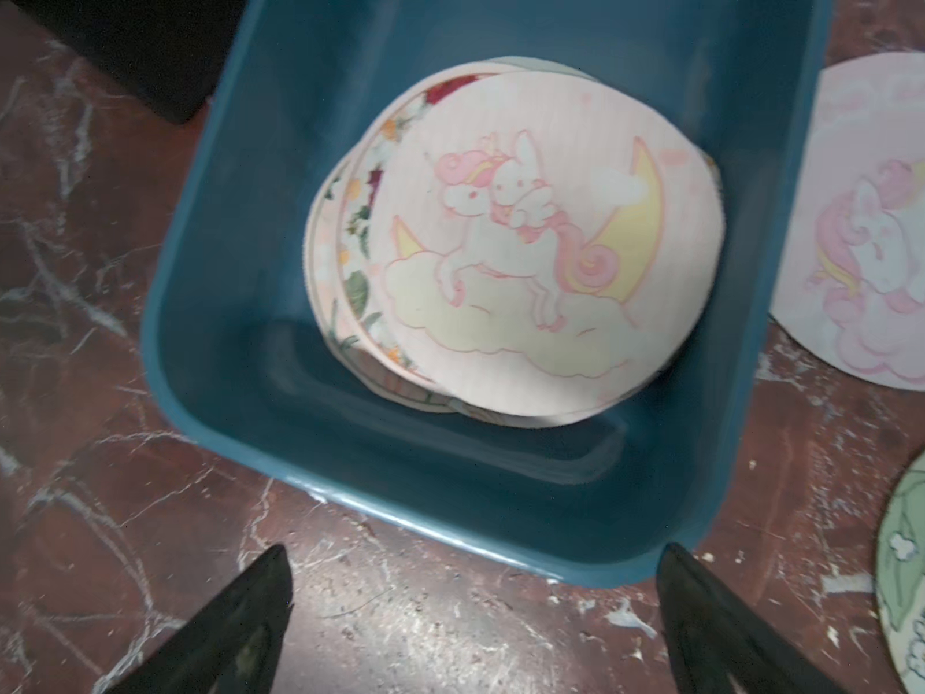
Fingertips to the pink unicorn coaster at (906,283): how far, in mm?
roughly 273 millimetres

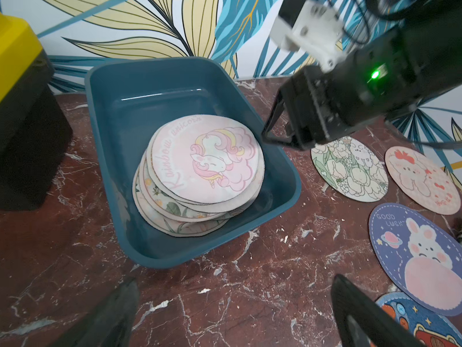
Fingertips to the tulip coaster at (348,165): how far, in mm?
roughly 428 millimetres

